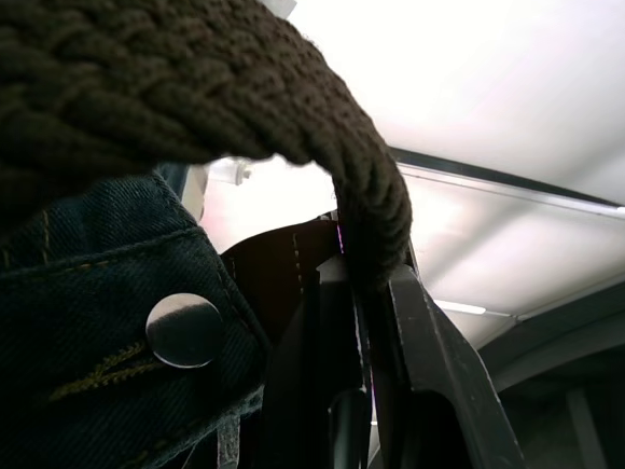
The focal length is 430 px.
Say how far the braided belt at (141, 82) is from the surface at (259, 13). 22 mm
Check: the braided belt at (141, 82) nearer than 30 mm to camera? no
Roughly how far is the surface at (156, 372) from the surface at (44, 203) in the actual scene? 49 mm
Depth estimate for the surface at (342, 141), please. 64 mm
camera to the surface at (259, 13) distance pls 67 mm
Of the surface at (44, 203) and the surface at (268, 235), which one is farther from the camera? the surface at (268, 235)
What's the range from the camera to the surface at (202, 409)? 97 mm
